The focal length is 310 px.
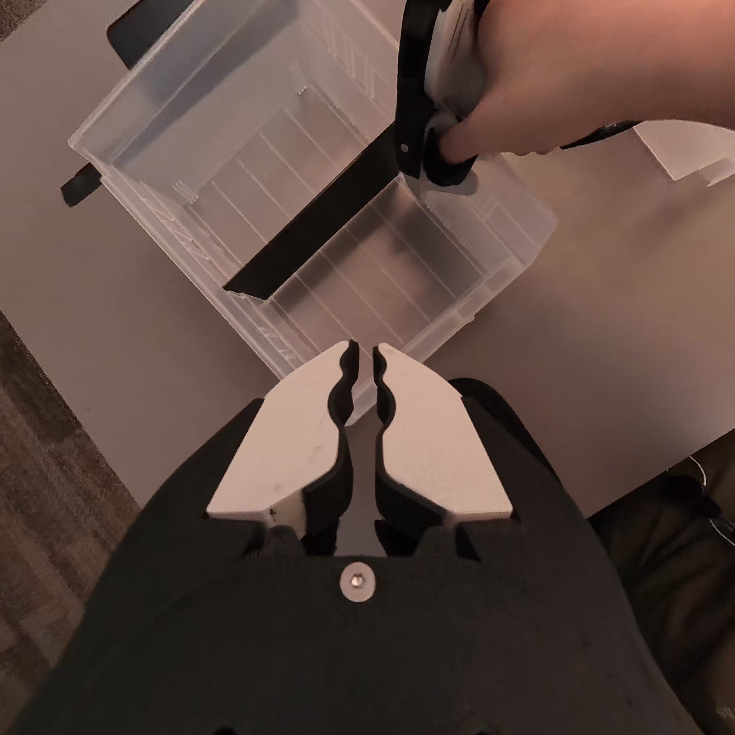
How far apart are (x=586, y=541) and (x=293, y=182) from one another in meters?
0.359

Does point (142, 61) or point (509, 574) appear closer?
point (509, 574)

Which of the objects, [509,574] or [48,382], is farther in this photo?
[48,382]

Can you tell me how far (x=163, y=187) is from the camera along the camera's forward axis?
29.6 cm

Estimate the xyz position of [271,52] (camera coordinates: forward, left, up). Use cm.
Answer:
(28.1, 8.7, 28.7)

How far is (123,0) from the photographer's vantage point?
0.317 m

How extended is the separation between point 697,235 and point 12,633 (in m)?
2.204

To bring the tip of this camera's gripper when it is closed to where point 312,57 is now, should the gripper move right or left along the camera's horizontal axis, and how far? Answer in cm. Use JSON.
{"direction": "left", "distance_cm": 5.1}

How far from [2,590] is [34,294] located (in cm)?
161.4

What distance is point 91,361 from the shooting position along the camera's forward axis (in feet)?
1.099

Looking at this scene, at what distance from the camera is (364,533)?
325mm

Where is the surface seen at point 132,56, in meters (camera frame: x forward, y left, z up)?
(0.319, 0.243, 0.322)

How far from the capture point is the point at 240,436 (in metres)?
0.082

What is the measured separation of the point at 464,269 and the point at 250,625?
0.317 meters

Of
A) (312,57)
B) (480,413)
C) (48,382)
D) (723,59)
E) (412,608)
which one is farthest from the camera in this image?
(48,382)

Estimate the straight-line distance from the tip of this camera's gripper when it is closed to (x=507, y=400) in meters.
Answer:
0.222

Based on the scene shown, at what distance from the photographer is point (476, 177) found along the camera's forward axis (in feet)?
0.721

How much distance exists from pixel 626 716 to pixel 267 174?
39.1 centimetres

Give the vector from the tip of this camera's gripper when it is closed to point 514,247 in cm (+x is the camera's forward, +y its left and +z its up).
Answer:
(10.6, -12.0, 8.8)

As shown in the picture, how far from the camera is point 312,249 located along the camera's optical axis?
28.9 centimetres

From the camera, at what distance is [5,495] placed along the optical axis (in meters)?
1.154

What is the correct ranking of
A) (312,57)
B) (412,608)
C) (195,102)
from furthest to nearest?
1. (312,57)
2. (195,102)
3. (412,608)

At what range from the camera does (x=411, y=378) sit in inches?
4.07

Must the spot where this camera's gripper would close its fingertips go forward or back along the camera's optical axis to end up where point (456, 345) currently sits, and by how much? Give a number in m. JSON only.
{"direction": "forward", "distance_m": 0.167}

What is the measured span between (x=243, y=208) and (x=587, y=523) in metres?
0.366

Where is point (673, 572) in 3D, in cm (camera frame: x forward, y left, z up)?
(30.8, -30.6, -20.5)

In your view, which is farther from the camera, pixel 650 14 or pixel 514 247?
pixel 514 247
